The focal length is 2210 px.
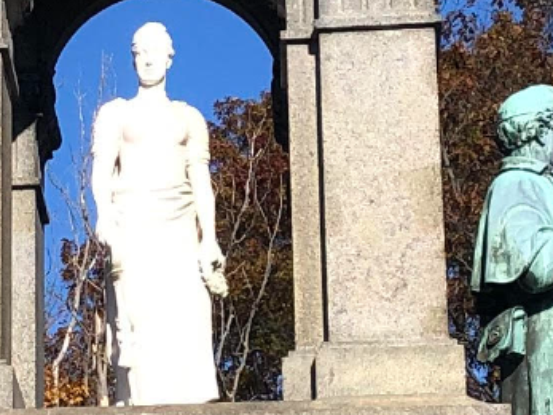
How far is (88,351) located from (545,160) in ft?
44.7

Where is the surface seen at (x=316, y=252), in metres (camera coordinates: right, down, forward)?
(0.17, 0.20, 9.59)

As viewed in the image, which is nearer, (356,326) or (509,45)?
(356,326)

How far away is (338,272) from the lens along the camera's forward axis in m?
9.31

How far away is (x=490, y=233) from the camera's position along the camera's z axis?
926 centimetres

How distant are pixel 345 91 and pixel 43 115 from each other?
298 cm

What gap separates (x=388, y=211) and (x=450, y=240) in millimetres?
13203

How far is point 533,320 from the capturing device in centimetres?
932

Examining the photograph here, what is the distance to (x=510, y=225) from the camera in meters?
9.19

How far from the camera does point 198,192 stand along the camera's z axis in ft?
34.8

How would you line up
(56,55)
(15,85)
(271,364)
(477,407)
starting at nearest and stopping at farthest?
(477,407), (15,85), (56,55), (271,364)

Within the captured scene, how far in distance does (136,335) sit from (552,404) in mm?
2127

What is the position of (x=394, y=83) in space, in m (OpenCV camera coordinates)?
(0.51, -0.53, 9.55)

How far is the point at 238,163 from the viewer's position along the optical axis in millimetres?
25184

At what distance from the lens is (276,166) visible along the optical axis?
2503 cm

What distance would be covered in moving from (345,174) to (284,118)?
9.21 ft

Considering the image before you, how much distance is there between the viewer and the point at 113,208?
1054 centimetres

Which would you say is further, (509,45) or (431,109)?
(509,45)

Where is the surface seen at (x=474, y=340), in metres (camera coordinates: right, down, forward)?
(2.05, 1.38, 23.02)

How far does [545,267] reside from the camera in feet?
29.9

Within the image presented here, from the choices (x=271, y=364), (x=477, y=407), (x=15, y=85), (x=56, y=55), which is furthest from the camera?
(x=271, y=364)

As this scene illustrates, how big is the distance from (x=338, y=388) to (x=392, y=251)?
26.5 inches

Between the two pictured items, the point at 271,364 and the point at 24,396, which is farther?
the point at 271,364
